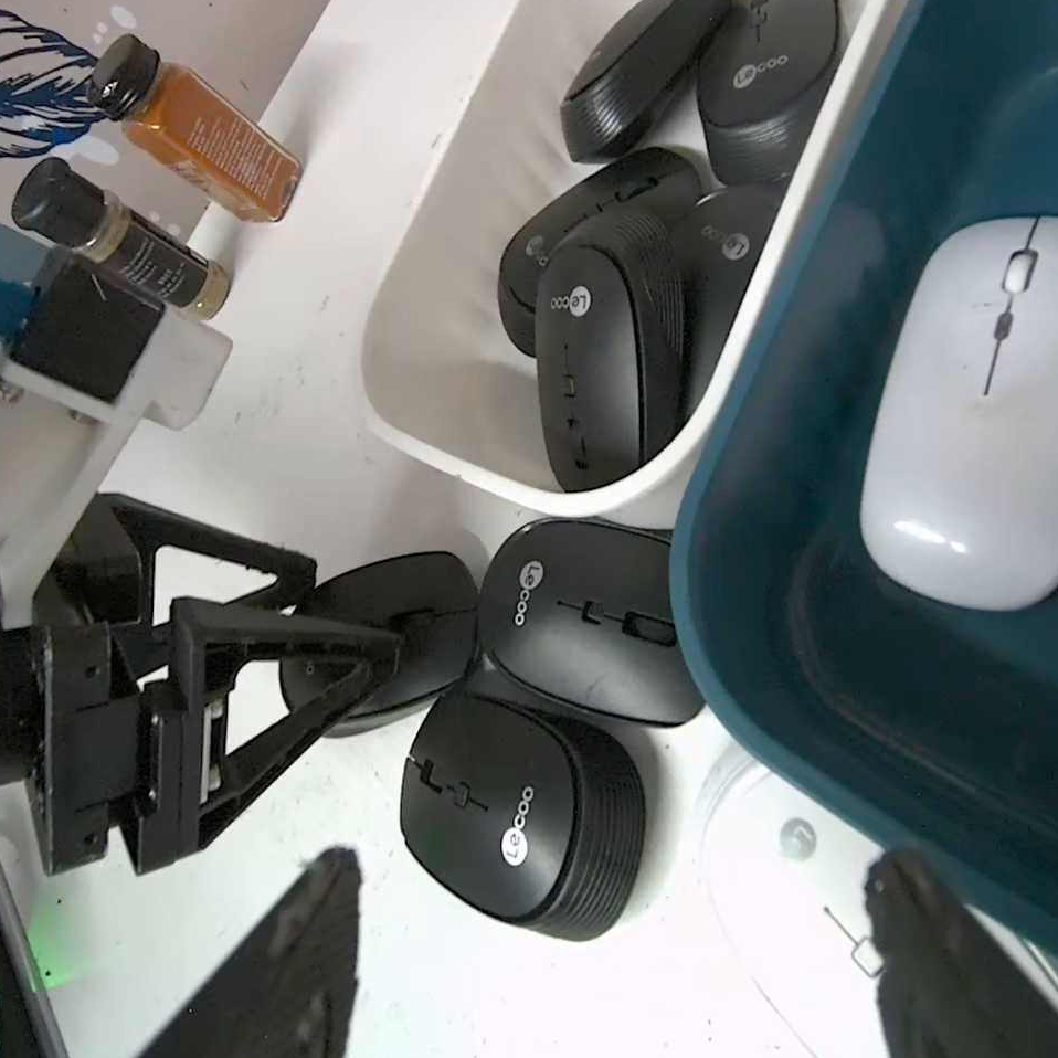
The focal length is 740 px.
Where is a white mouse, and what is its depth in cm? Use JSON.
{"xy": [1008, 352], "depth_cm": 20.4}
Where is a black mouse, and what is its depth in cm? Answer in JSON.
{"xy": [772, 53], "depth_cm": 27.3}
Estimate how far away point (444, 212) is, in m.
0.302
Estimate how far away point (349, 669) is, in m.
0.267
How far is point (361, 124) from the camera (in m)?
0.464
